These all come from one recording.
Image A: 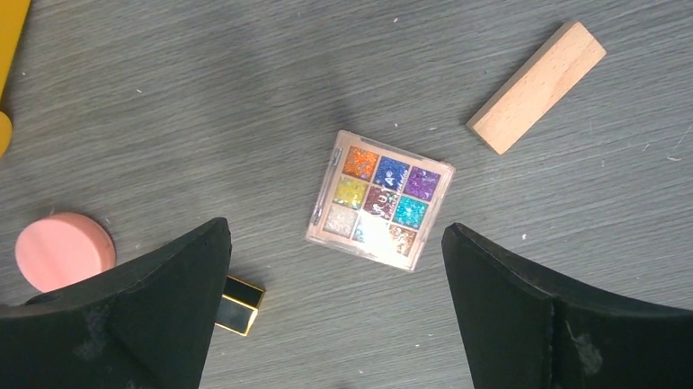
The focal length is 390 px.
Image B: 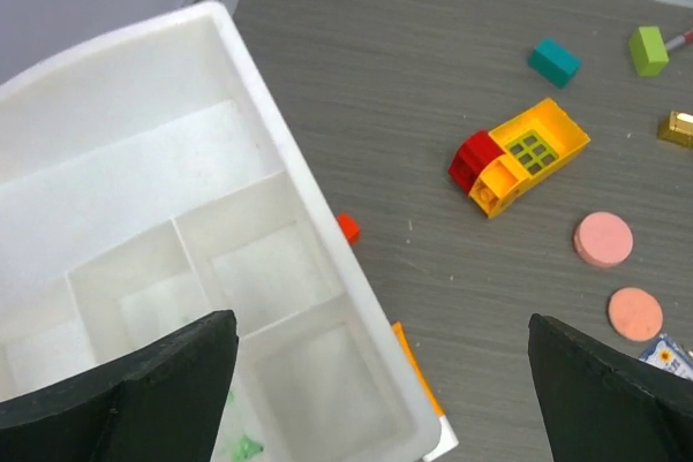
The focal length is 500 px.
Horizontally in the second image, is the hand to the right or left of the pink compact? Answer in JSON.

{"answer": "left"}

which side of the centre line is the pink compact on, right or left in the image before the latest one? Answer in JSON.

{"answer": "left"}

